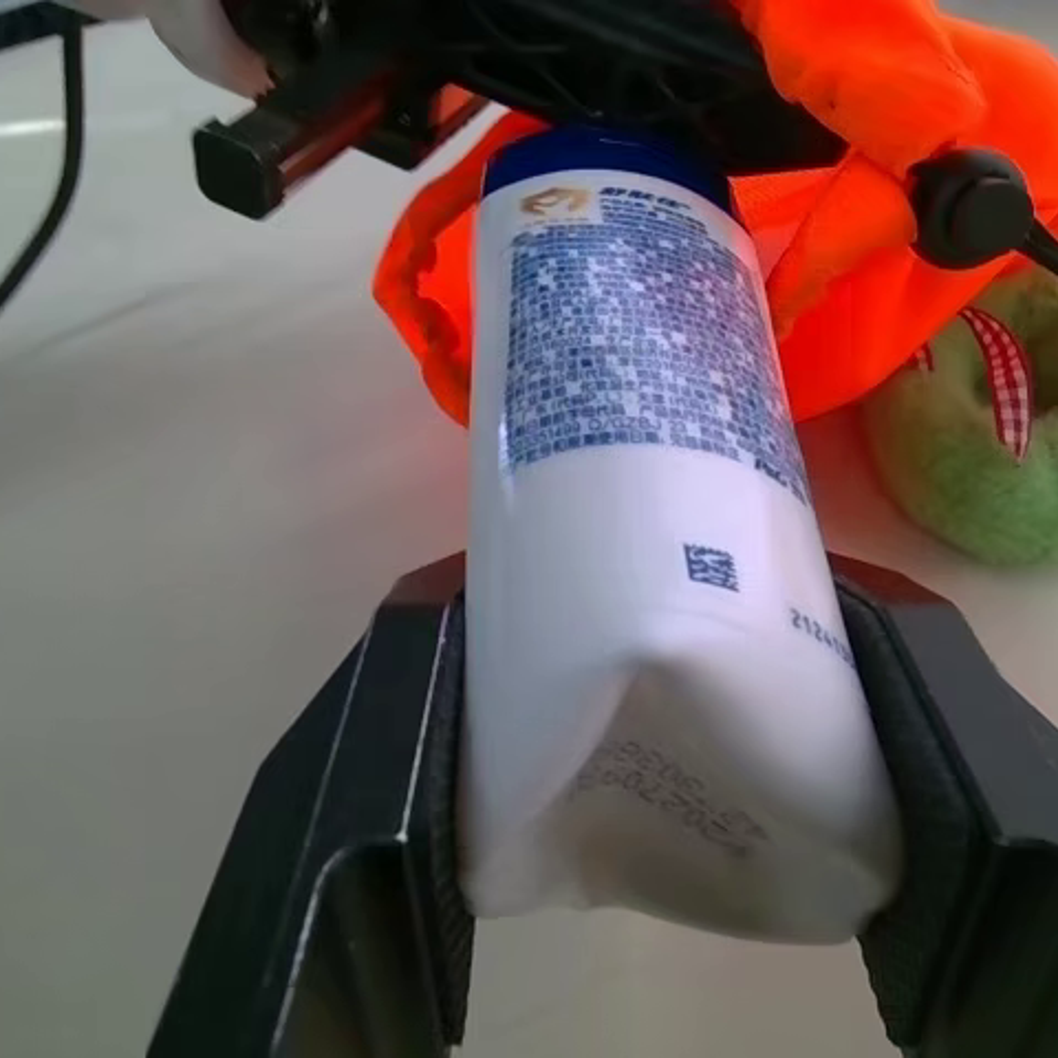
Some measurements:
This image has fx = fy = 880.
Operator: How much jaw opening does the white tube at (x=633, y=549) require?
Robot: Somewhere near 3.1 centimetres.
